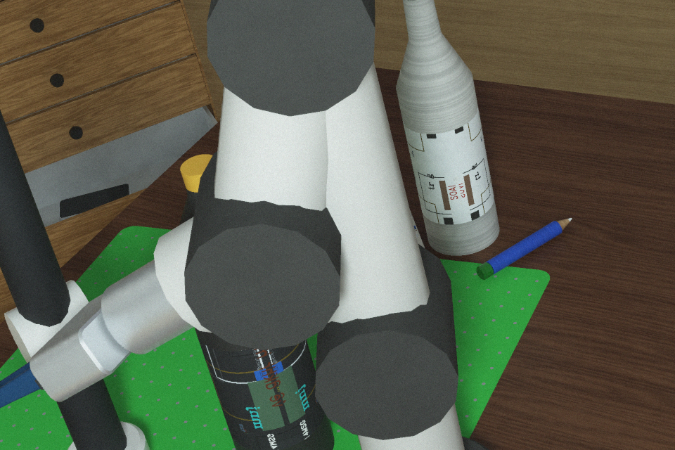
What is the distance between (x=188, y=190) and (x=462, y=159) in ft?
1.240

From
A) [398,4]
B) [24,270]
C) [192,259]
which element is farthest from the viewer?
[398,4]

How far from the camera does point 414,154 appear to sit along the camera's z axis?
145.4 centimetres

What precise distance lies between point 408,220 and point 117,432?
409 millimetres

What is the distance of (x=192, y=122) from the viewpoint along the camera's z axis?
309.8 centimetres

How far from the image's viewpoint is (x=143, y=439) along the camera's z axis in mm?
1322

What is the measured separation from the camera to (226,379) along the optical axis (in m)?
1.225

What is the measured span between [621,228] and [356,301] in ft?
1.737

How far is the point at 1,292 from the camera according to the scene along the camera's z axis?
9.200 ft

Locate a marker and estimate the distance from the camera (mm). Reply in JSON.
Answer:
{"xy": [521, 249], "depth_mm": 1470}

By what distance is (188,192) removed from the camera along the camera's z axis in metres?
1.151

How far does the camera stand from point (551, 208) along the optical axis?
60.56 inches

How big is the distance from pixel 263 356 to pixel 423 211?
1.160ft

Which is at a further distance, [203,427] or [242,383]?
[203,427]

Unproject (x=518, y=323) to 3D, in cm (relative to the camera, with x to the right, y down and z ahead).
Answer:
(17.3, 9.5, 139.6)

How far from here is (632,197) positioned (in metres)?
1.524

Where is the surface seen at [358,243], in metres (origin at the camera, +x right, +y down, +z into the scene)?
(0.015, 0.013, 1.007)

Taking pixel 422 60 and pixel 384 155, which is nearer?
pixel 384 155
